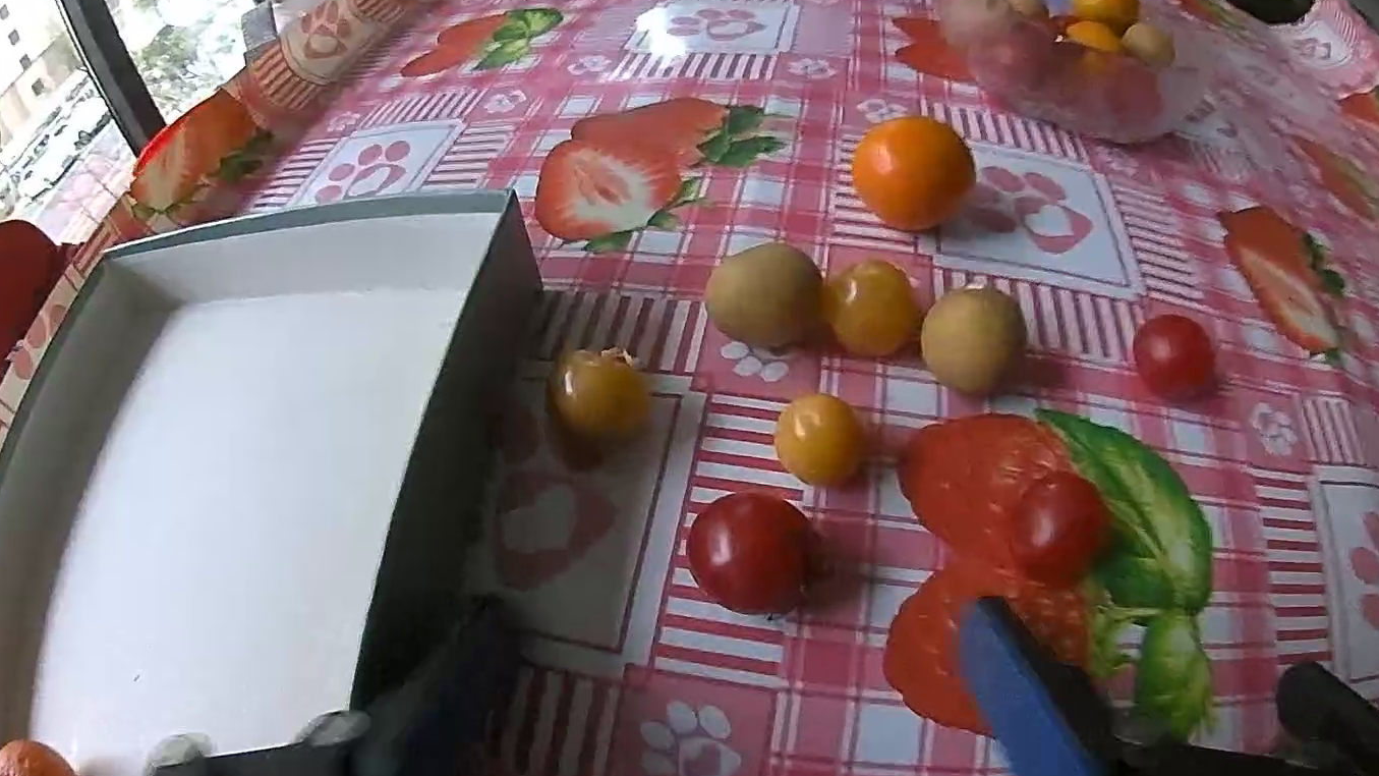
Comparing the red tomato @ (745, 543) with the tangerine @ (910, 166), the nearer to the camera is the red tomato.
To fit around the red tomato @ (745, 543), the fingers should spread 2.2cm.
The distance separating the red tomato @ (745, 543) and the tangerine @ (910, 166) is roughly 11.0cm.
